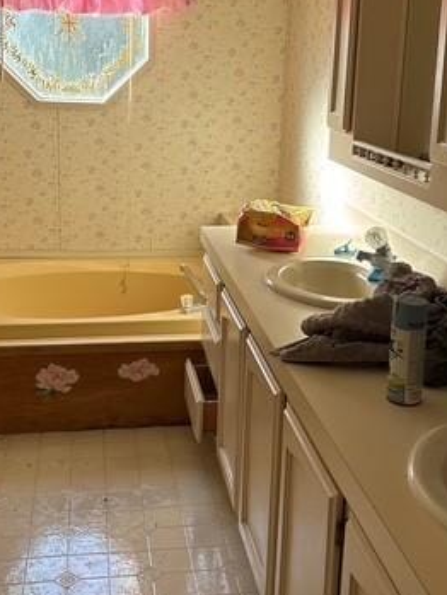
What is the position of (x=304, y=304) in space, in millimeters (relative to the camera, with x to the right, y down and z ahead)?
(198, 16, 1995)

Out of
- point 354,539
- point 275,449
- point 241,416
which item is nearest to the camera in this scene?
point 354,539

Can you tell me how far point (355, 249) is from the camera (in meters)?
2.48

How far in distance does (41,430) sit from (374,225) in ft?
4.84

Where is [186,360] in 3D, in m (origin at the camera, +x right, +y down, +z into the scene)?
(-0.14, 0.24, 3.11)

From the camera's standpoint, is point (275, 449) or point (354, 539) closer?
point (354, 539)

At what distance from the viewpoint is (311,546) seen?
1472mm

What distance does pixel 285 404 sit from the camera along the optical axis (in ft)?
5.37

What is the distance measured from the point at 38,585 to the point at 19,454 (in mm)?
792

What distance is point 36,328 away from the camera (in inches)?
120

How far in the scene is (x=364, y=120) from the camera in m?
2.22

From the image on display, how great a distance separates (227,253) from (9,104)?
1726mm

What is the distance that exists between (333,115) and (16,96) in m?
1.83

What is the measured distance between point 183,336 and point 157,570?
103cm

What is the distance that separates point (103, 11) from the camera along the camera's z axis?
3534mm

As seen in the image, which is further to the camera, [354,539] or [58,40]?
[58,40]

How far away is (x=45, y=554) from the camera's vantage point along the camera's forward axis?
2366 mm

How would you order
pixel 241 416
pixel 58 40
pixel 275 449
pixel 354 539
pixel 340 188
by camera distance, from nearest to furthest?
pixel 354 539 → pixel 275 449 → pixel 241 416 → pixel 340 188 → pixel 58 40

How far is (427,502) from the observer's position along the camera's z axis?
1113 mm

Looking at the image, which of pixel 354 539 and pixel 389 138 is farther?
pixel 389 138

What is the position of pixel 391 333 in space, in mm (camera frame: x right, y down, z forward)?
(304, 64, 1477)

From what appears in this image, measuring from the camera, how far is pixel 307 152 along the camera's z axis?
3489mm

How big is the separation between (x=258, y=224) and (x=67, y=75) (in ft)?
5.48
